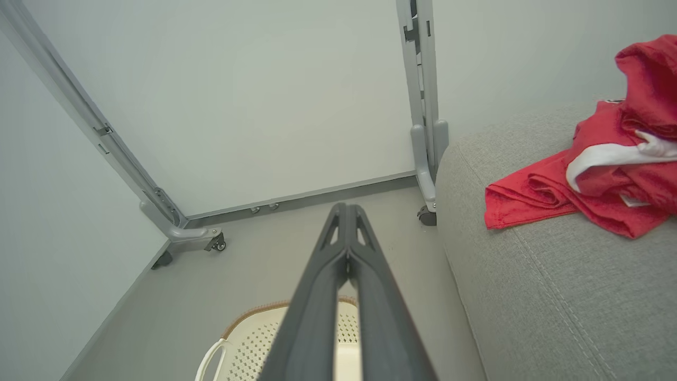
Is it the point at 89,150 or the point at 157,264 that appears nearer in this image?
the point at 89,150

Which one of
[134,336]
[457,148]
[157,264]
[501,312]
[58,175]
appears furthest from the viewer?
[157,264]

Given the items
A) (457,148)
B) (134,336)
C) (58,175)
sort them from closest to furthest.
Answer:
1. (457,148)
2. (58,175)
3. (134,336)

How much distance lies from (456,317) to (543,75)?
66.1 centimetres

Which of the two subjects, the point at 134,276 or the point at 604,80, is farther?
the point at 134,276

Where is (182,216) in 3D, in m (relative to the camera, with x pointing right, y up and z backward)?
(-0.633, -0.113, -1.051)

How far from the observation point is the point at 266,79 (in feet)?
2.403

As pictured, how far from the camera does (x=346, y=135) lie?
2.675 ft

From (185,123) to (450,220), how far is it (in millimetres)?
821

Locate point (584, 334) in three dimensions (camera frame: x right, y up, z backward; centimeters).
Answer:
(19.8, -11.7, -19.8)

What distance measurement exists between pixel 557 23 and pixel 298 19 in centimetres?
63.5

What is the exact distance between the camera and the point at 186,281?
2.864 ft

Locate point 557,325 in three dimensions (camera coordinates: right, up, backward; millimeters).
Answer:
(191, -118, -217)

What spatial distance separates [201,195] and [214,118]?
0.332 metres

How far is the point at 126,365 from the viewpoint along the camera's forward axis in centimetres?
67.5

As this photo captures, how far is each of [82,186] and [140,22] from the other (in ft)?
1.565

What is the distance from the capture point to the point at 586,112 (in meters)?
0.374

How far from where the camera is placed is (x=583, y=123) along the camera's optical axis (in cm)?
28.4

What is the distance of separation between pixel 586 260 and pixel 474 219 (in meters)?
0.138

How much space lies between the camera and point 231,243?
0.965m

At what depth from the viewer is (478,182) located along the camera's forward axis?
37.6cm

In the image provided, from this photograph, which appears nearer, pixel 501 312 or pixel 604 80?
pixel 501 312

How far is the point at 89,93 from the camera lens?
2.546ft
